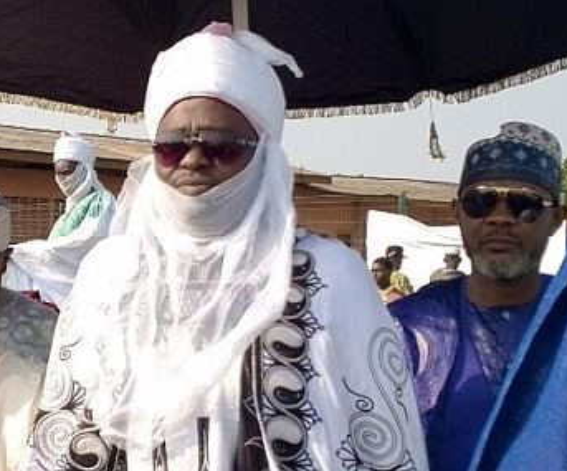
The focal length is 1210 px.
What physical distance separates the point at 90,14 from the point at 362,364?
2200 millimetres

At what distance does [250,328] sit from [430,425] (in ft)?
2.89

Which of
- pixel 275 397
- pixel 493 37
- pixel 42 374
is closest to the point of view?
pixel 275 397

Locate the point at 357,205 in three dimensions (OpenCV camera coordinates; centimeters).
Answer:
(124, -49, 2010)

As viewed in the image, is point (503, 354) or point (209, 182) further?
point (503, 354)

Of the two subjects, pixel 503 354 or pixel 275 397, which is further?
pixel 503 354

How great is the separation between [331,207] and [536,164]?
1739 cm

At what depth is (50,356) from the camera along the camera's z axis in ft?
9.77

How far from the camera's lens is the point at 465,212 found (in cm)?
355

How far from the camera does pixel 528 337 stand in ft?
8.68

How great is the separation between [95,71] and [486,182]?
5.73 ft

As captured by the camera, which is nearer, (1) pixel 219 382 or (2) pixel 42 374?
(1) pixel 219 382

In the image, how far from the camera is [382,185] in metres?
29.8

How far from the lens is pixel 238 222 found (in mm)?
2772

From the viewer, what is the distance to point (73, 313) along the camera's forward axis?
2.89 m

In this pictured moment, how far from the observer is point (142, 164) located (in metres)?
3.01

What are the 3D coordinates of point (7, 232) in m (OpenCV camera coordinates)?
(-0.76, -0.01, 3.36)

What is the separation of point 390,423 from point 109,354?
0.65 m

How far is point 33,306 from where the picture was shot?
10.9ft

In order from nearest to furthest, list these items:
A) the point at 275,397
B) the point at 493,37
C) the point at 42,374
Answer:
the point at 275,397
the point at 42,374
the point at 493,37

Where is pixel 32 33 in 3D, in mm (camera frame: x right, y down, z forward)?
(-908, -729, 4436)

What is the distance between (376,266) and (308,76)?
807 cm

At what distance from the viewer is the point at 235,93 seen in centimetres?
279
